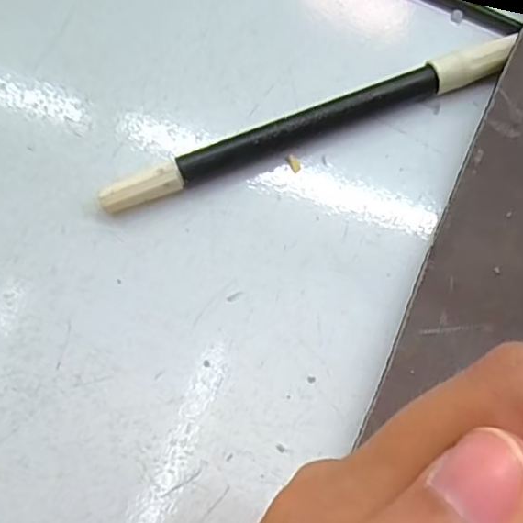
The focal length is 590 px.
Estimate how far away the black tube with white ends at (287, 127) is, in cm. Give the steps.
Edges: (98, 202), (512, 51)
True span: about 13.4 cm
Span in pixels = sqrt((512 - 98)^2 + (202 - 51)^2) = 441 px
Distance = focal length * true span / span in pixels = 590 * 13.4 / 441 = 17.9 cm
